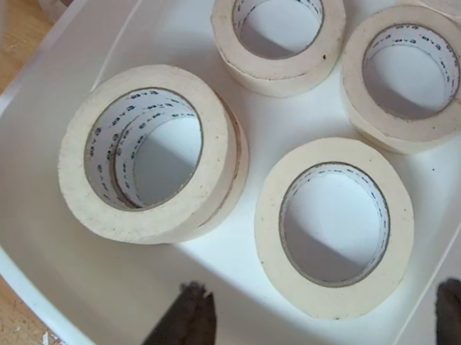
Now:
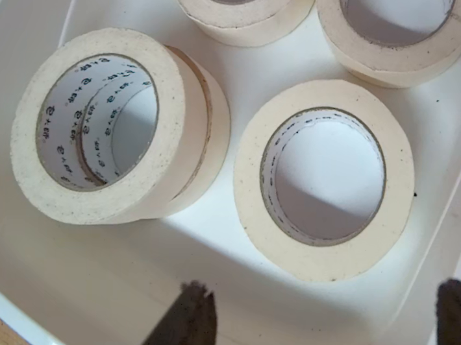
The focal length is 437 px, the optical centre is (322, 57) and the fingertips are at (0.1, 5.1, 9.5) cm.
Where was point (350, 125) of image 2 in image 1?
[358, 181]
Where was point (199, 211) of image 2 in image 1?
[212, 242]
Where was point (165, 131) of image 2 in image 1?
[207, 165]
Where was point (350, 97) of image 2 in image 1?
[364, 157]
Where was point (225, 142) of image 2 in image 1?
[243, 182]
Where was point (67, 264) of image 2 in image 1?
[92, 275]
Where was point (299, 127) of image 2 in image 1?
[311, 176]
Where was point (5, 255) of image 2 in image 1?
[40, 259]
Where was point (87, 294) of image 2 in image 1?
[108, 307]
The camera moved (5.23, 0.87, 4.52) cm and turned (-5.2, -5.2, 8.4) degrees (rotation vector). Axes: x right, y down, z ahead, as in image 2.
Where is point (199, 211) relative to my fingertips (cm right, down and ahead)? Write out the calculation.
Same point in image 1: (212, 242)
Lens distortion: small
Without the rotation = (212, 242) rotated by (5.2, 5.2, -8.4) degrees = (280, 205)
Disparity in x = 280 - 199 = 81 px
Pixels from centre = 280 - 322 = -42 px
Depth = (focal length * move right - pixels from centre * move ahead) / disparity = (437 * 5.23 - (-42) * 4.52) / 81 = (2285.51 - (-189.84)) / 81 = 2475.35 / 81 = 30.6 cm
Right of the camera: about -8.6 cm
Down from the camera: about 10.1 cm
Offset = (right, down, depth) - fingertips = (-8.6, 10.1, 30.6) - (0.1, 5.1, 9.5) = (-8.7, 5.0, 21.1) cm
If I closed now, would that point be between the fingertips? no
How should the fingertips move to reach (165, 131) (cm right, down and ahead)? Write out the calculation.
Same point in image 1: (207, 165)
Lens distortion: small
Without the rotation = (207, 165) rotated by (5.2, 5.2, -8.4) degrees = (264, 134)
Disparity in x = 264 - 165 = 99 px
Pixels from centre = 264 - 322 = -58 px
Depth = (focal length * move right - pixels from centre * move ahead) / disparity = (437 * 5.23 - (-58) * 4.52) / 99 = (2285.51 - (-262.16)) / 99 = 2547.67 / 99 = 25.7 cm
Right of the camera: about -9.2 cm
Down from the camera: about 4.1 cm
Offset = (right, down, depth) - fingertips = (-9.2, 4.1, 25.7) - (0.1, 5.1, 9.5) = (-9.3, -1.0, 16.2) cm
If I closed now, would that point be between the fingertips? no
